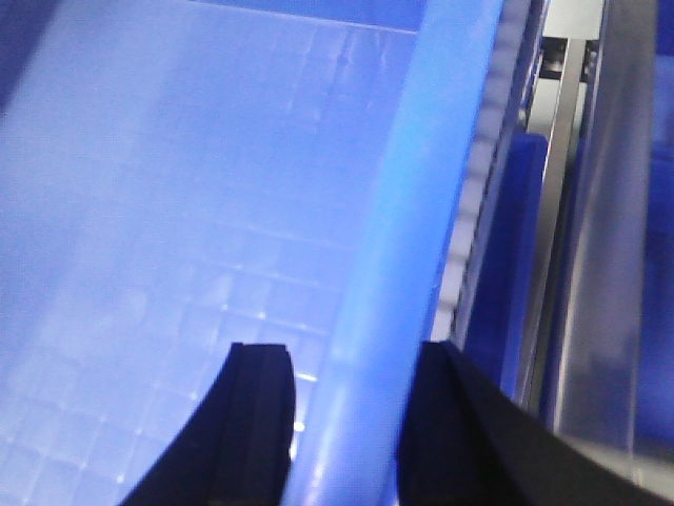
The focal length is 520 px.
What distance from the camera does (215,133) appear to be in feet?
0.964

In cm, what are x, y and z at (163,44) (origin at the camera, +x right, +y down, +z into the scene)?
(-10.4, -11.7, 32.0)

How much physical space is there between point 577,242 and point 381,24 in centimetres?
18.6

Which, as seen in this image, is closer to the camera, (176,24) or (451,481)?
(451,481)

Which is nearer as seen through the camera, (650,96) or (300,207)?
(300,207)

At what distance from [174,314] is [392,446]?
19.0cm

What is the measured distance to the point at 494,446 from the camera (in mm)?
73

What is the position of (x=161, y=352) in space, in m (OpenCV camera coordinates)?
(-0.082, 0.056, 0.249)

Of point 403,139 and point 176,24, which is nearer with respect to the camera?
point 403,139

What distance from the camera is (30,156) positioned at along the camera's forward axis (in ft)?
1.011

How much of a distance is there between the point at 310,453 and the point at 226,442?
1.3cm

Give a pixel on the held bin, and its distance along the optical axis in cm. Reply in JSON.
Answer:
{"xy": [405, 211], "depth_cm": 10.8}

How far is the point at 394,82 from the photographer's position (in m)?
0.323

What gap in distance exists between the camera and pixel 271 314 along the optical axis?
25.9 centimetres

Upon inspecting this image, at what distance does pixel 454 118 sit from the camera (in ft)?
0.400

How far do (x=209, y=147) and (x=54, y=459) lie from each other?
0.573 ft

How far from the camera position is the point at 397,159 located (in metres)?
0.117

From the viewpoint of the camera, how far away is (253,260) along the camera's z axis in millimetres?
263
